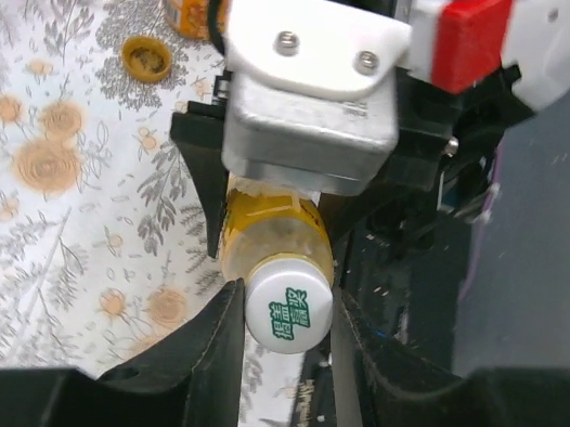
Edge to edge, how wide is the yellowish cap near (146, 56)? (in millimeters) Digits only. 41
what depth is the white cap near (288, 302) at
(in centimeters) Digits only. 14.0
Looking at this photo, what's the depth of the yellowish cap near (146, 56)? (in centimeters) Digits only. 37.5
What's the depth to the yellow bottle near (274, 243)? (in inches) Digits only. 6.6
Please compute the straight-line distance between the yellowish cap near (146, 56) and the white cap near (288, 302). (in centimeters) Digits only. 32.6
